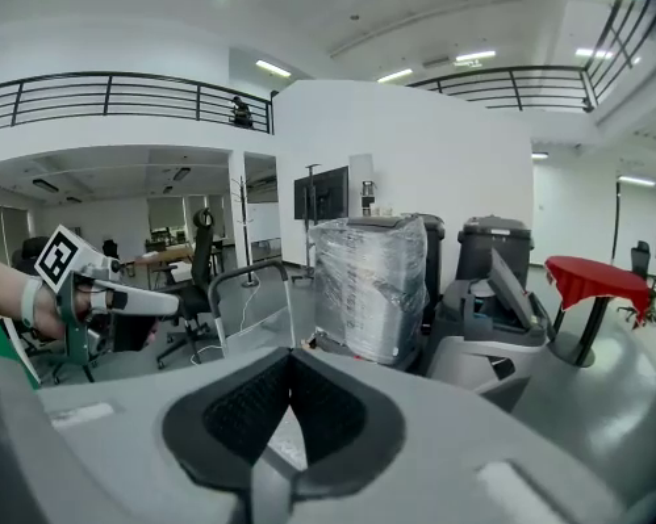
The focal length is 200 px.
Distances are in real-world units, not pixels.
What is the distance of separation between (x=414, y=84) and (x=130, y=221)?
8.256m

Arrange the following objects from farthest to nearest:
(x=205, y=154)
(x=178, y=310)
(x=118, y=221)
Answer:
(x=118, y=221), (x=205, y=154), (x=178, y=310)

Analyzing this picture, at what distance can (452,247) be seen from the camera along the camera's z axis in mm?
2151

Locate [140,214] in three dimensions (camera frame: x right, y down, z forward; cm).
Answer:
(-584.5, -148.1, 448.5)

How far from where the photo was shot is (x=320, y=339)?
1.413 m

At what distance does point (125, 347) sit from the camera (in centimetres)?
16.9

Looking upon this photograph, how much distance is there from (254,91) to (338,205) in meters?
4.893

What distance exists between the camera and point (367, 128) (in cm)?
241.1

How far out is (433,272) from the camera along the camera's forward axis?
169.6 cm

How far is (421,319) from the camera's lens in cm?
132.9

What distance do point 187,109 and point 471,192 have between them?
4.187m

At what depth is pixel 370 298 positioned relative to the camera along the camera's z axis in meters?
1.115

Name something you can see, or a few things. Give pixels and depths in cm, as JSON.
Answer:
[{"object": "cart handle", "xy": [266, 264], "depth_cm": 108.2}]

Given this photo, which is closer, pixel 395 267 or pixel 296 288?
pixel 395 267

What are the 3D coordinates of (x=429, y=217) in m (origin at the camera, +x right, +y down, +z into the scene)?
(0.917, -0.390, 1.722)

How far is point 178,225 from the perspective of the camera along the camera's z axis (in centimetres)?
555.0

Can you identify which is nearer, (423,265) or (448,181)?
(423,265)

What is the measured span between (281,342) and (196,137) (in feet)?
10.894
